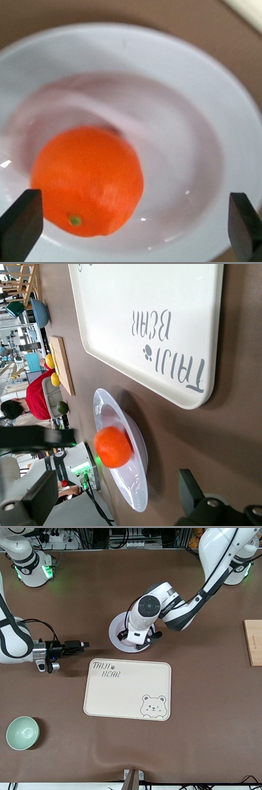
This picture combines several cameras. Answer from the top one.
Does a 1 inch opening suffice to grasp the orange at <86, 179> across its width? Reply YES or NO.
NO.
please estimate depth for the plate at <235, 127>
21.0 centimetres.
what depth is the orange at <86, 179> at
18.3 centimetres.
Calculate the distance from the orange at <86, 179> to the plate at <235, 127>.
10.0 centimetres.
